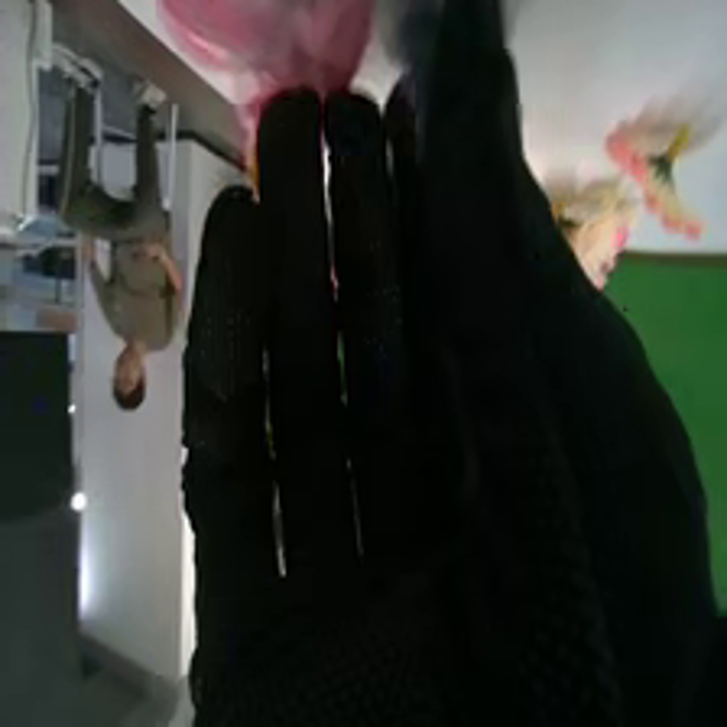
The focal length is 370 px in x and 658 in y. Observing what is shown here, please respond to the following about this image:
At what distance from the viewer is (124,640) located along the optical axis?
9.069ft

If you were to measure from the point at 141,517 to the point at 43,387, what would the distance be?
254.6 cm

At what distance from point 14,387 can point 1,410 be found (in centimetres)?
2.2

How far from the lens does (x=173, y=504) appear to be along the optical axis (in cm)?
264.2

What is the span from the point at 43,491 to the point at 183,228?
2316 mm

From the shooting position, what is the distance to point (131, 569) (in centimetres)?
274.2

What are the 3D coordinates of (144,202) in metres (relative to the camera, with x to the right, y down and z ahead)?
(-1.341, -0.536, 2.193)

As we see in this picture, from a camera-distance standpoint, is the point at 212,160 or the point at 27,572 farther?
the point at 212,160

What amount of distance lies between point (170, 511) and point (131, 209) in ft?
3.998

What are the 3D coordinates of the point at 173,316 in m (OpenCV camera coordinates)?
(-1.342, -0.174, 2.534)

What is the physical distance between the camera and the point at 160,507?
8.767 feet

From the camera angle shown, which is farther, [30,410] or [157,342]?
[157,342]

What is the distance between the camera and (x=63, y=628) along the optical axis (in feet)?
1.935

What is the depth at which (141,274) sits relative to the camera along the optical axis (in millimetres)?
2366

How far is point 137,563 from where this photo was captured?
2726 mm

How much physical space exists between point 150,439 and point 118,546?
1.861ft

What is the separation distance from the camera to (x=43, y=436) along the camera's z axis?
1.821ft

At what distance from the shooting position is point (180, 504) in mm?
2630

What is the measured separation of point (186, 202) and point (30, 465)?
7.619 feet

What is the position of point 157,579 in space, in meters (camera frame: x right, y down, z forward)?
(-1.546, 0.907, 2.686)
